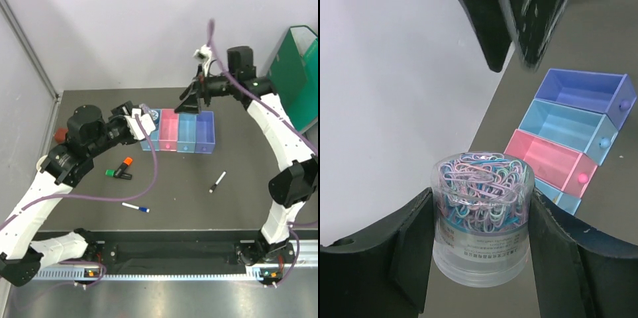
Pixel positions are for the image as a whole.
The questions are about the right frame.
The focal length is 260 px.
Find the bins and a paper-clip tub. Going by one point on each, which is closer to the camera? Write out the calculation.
Bins: pixel (576, 126), depth ≈ 54.4 cm
Paper-clip tub: pixel (482, 199), depth ≈ 12.3 cm
Comparison: 12.3 < 54.4
Closer: paper-clip tub
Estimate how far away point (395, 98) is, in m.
0.587
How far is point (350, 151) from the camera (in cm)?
55.9
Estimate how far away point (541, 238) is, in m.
0.106
